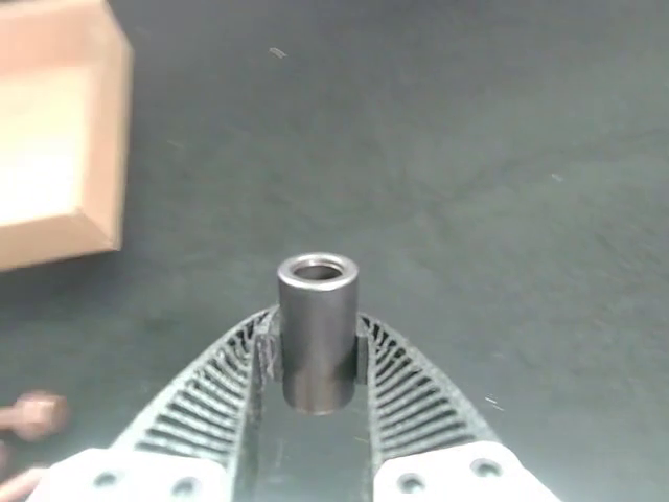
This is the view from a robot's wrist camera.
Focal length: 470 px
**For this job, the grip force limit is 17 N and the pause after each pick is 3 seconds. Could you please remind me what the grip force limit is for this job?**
The grip force limit is 17 N.

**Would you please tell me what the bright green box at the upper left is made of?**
The box is tan, not green.

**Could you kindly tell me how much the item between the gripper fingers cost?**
Sorry, the photo can't show its price.

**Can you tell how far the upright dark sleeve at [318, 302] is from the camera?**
about 11.0cm

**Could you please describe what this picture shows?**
A gripper with two ribbed fingers holds a dark grey hollow metal cylinder upright above a dark surface, with part of a tan box at the upper left and blurry copper-coloured items at the lower left.

